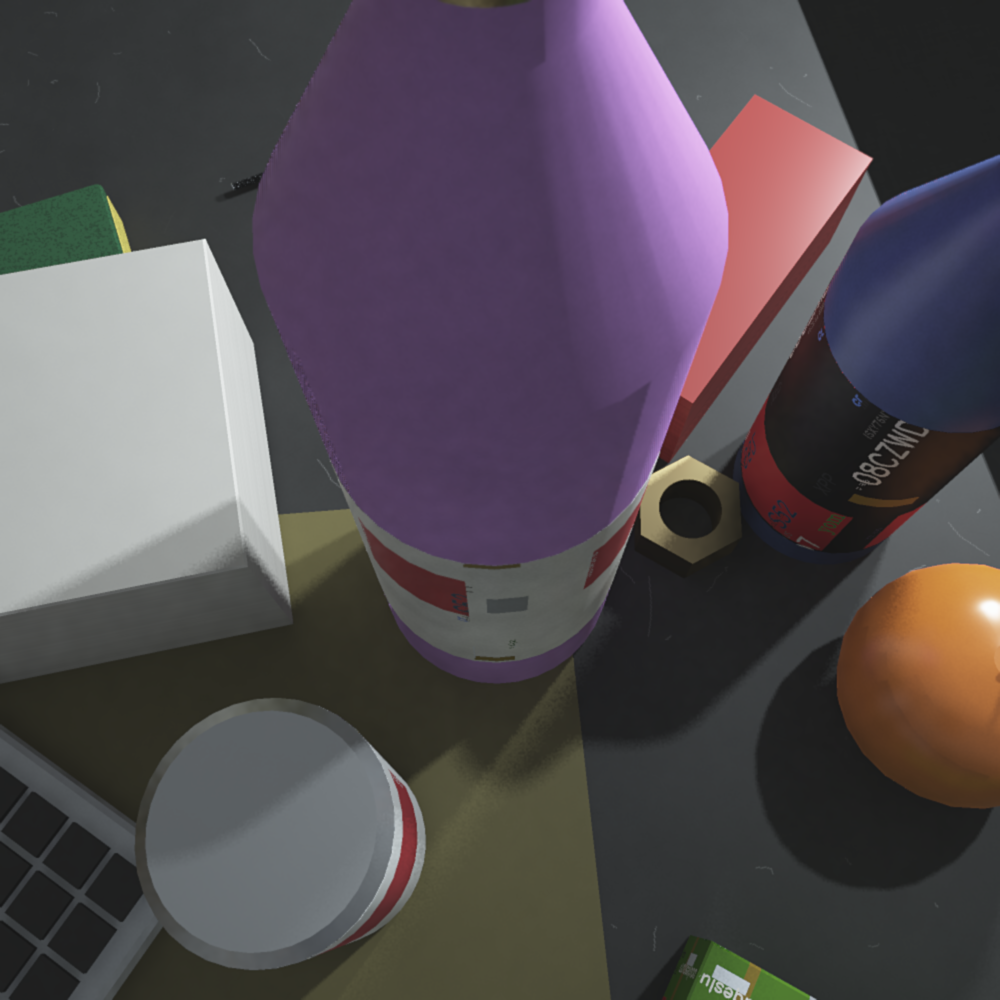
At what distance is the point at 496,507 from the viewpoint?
21.0 cm

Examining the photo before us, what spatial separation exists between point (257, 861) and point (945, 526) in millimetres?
299

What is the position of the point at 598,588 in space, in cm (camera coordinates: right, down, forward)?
(3.0, 2.7, 31.8)

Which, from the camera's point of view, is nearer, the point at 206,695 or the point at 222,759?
the point at 222,759

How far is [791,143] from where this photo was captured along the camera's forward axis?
0.412 meters

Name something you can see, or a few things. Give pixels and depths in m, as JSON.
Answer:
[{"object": "can", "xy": [275, 836], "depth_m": 0.257}]

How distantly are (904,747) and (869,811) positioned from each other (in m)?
0.057

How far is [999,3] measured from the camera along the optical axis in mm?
1684

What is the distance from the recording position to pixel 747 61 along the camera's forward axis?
0.499 metres

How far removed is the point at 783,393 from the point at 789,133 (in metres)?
0.132

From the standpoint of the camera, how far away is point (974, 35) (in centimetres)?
166.1

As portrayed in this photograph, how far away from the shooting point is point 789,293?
44.1 centimetres

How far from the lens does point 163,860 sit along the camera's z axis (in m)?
0.255

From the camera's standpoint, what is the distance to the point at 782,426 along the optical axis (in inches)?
13.81

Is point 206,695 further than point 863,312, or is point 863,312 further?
point 206,695

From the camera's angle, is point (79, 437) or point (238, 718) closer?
point (238, 718)

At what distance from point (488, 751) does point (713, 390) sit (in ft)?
0.542

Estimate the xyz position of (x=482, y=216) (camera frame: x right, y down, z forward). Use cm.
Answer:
(-0.3, -4.1, 14.9)
